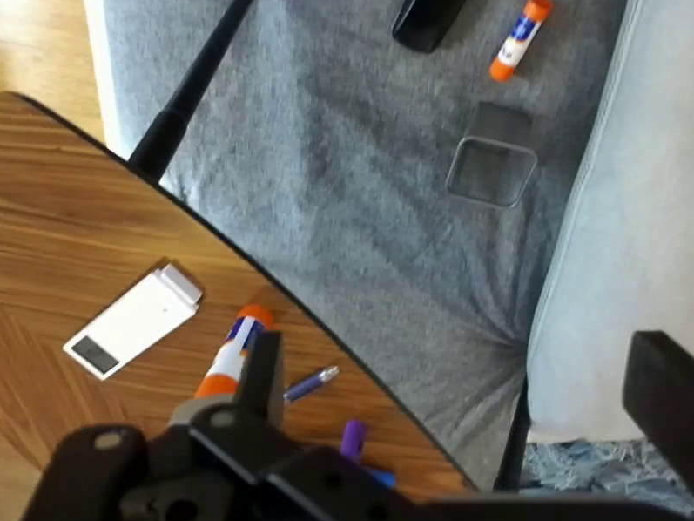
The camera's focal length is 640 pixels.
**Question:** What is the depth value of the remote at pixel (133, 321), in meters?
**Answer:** 0.494 m

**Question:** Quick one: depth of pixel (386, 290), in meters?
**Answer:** 1.028 m

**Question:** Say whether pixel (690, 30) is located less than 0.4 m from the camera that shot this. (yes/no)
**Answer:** No

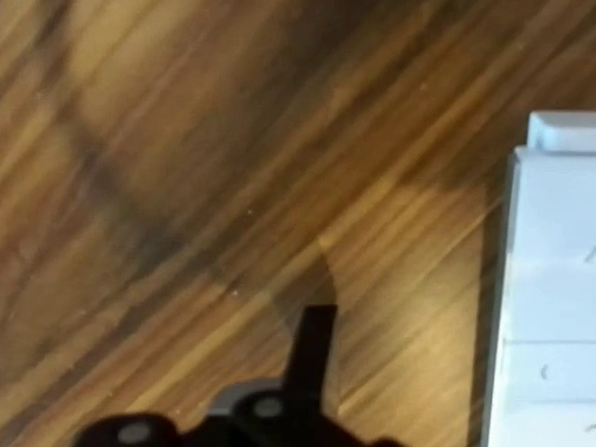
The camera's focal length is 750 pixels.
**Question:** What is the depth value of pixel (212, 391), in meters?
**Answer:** 0.171 m

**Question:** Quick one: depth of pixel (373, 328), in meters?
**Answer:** 0.163 m

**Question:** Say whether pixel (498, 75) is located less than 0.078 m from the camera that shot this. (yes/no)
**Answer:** No

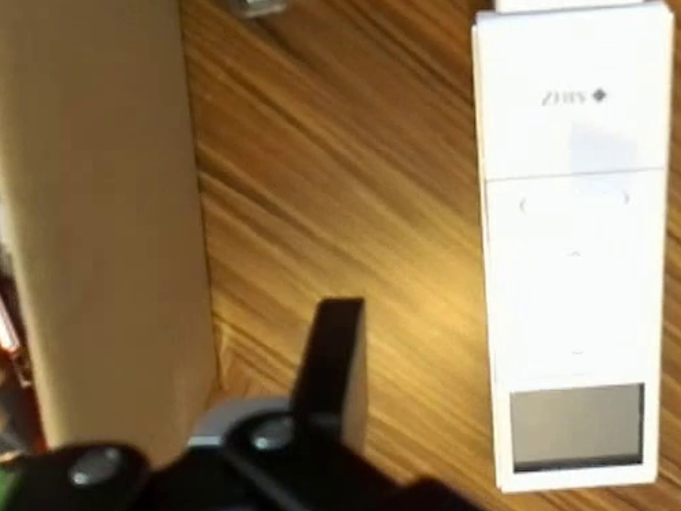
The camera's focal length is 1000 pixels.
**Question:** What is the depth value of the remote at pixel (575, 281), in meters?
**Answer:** 0.234 m

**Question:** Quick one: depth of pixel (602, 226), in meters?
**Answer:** 0.227 m

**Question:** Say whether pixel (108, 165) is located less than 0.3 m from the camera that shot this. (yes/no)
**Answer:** Yes

